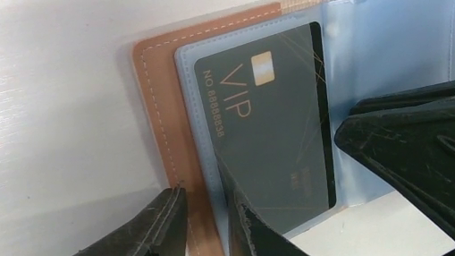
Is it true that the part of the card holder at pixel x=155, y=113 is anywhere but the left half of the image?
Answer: No.
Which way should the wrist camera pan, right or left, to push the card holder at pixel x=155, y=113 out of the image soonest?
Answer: Right.
